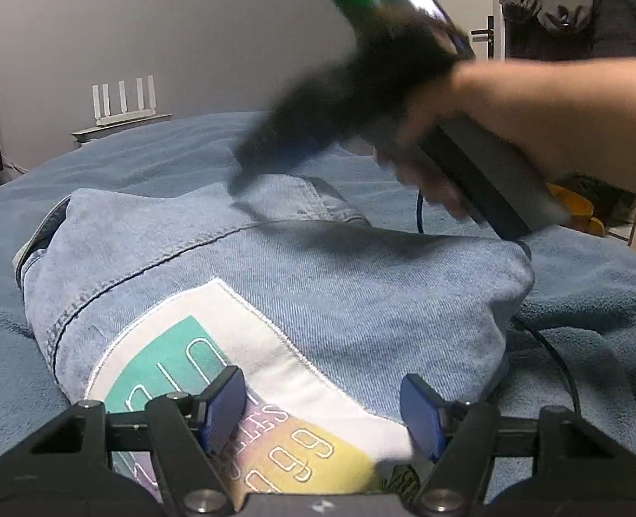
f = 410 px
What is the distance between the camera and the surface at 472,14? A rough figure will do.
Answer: 75 inches
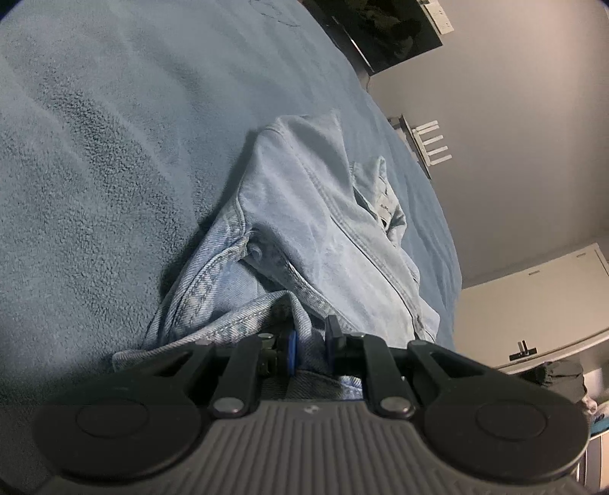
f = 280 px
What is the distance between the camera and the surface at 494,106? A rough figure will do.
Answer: 53 inches
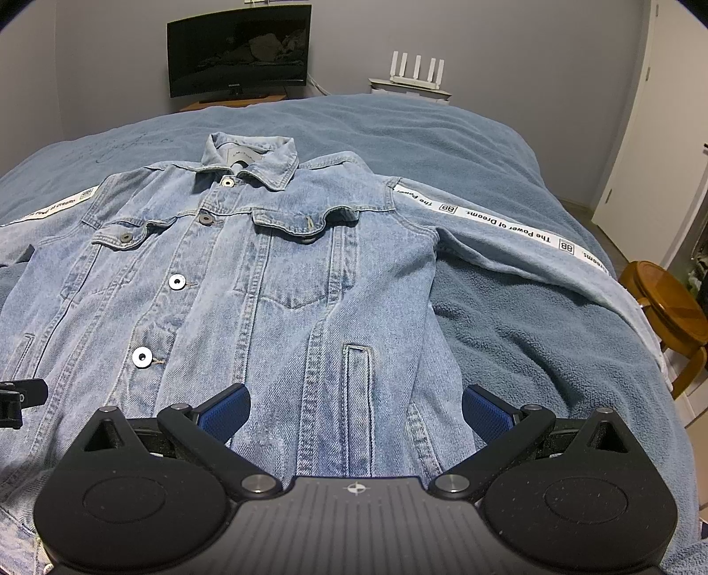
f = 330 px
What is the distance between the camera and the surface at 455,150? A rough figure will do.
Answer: 25 inches
